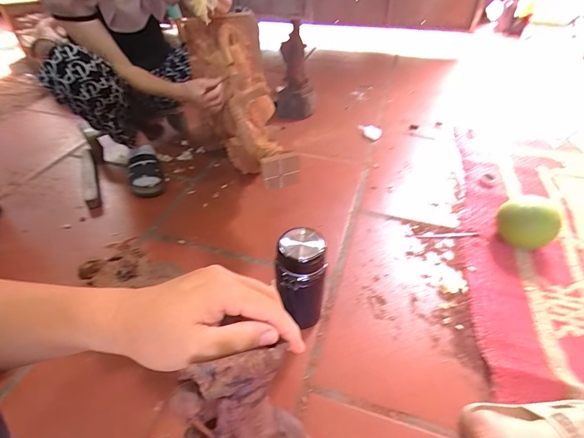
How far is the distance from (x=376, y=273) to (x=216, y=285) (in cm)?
62.0

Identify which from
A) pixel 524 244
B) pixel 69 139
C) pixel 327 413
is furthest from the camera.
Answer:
pixel 69 139

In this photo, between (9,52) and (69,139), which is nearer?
(69,139)

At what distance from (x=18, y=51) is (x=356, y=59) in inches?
70.49

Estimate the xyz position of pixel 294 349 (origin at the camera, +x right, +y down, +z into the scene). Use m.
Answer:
(0.002, 0.100, 0.254)

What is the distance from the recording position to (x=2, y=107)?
136.3 cm

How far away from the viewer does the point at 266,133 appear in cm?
89.7

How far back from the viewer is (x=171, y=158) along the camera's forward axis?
3.771ft

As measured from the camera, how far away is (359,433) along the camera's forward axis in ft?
1.81

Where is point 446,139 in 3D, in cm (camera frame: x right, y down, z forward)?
(57.6, -29.8, 123.7)

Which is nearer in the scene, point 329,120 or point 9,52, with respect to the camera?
point 329,120

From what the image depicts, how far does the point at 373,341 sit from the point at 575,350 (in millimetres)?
387

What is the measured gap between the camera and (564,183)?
40.67 inches

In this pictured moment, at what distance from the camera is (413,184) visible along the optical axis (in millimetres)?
1049

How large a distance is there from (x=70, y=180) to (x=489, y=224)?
1238 millimetres

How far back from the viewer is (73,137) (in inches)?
47.81

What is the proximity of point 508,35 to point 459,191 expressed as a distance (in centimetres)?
169.2

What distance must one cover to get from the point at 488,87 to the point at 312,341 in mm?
1659

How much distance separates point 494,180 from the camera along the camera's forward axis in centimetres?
102.3

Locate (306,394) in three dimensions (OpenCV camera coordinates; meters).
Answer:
(0.026, 0.312, 0.592)

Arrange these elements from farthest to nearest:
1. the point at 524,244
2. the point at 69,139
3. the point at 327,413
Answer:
1. the point at 69,139
2. the point at 524,244
3. the point at 327,413

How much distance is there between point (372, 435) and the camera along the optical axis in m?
0.55

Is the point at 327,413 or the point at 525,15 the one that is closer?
the point at 327,413
